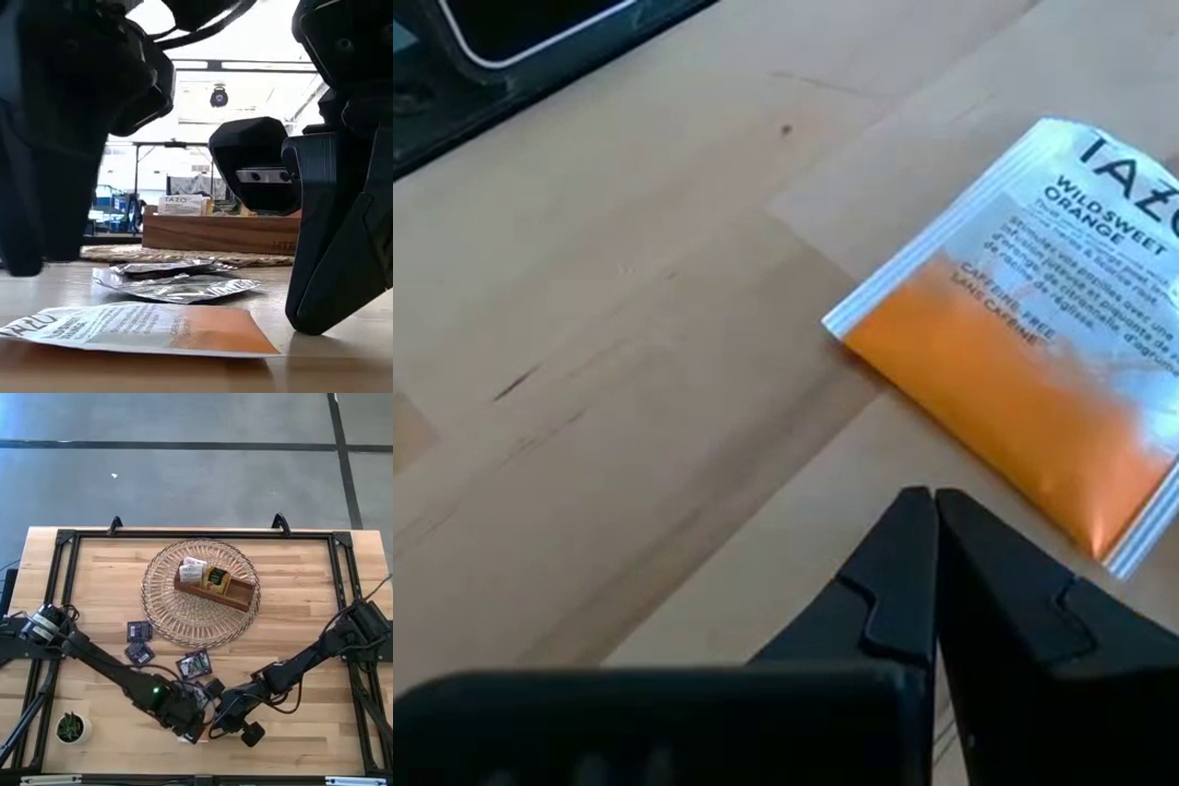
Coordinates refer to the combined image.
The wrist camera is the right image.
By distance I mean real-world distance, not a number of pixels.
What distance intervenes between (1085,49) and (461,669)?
164mm

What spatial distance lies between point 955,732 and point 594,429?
2.62 inches

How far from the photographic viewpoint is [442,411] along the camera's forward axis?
111 millimetres

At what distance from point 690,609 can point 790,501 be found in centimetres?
2.0

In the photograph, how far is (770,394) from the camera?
0.368 feet

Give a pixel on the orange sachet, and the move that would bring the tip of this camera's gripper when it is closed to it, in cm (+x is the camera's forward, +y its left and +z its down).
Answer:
[1082,328], offset (0.7, -2.5, -3.0)

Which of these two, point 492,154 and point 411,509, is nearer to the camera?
point 411,509

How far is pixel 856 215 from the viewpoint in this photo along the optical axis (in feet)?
0.419

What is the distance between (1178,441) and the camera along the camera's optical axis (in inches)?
4.16

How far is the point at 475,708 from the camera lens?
0.121 ft

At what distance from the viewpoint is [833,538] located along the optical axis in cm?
10.2

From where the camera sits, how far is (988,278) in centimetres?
11.8

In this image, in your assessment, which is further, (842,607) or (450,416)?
(450,416)

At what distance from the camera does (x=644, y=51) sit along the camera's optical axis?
0.478 feet

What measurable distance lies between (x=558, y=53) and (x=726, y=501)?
0.091 metres

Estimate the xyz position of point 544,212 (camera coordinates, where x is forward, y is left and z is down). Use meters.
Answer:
(0.128, 0.041, -0.031)

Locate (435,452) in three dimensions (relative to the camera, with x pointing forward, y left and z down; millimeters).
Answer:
(108, 50, 9)
